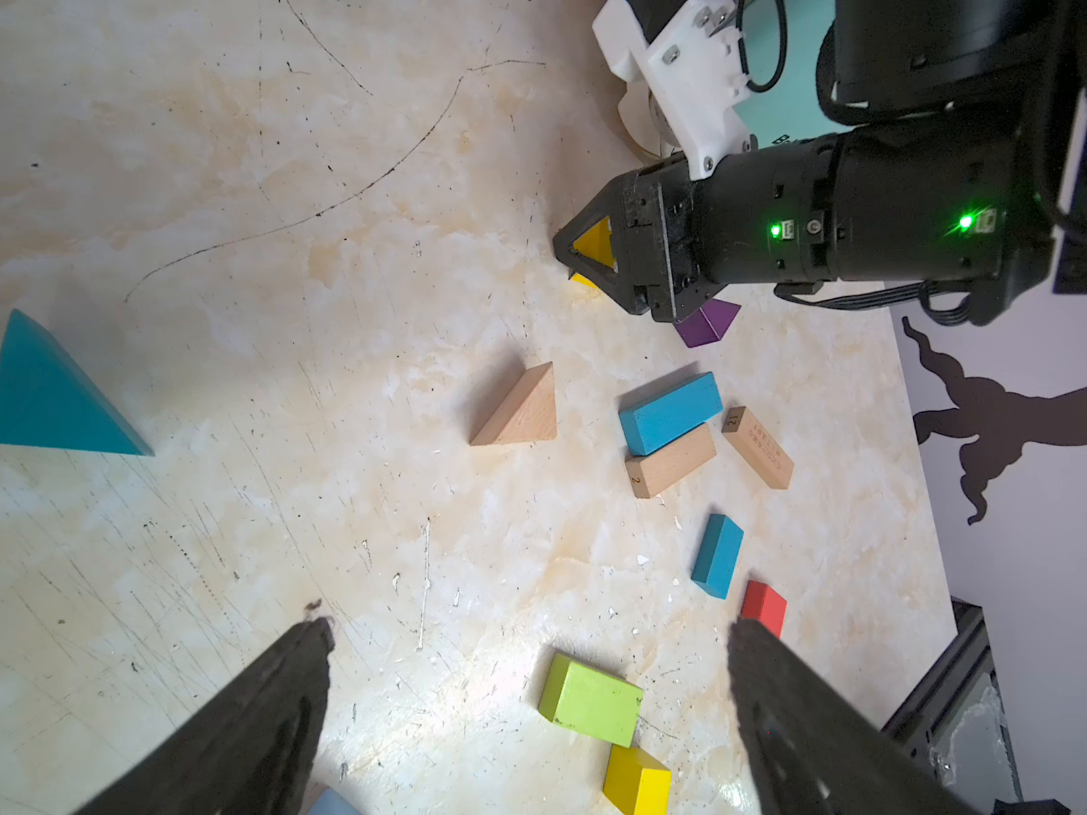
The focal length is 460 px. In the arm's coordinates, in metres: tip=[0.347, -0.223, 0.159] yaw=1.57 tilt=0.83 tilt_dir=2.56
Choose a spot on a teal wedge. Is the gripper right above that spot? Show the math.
Teal wedge: at (47, 396)
Going straight down, the gripper lands at: (365, 558)
Offset right in the image ≈ -0.110 m
Offset up in the image ≈ 0.058 m
Image right, in the arm's axes = (cos(yaw), sin(yaw)) = (cos(1.57), sin(1.57)) = (0.001, 1.000)
Image up, in the arm's axes = (-sin(yaw), cos(yaw)) = (-1.000, 0.001)
Move = offset right · image right + offset up · image up = -0.110 · (0.001, 1.000) + 0.058 · (-1.000, 0.001) = (-0.058, -0.110) m
New position = tip + move = (0.347, -0.223) + (-0.058, -0.110) = (0.289, -0.333) m
Length of the move = √((-0.058)² + (-0.110)²) = 0.124 m
Lined up (within 0.02 m)? 0.124 ≥ 0.02, so no
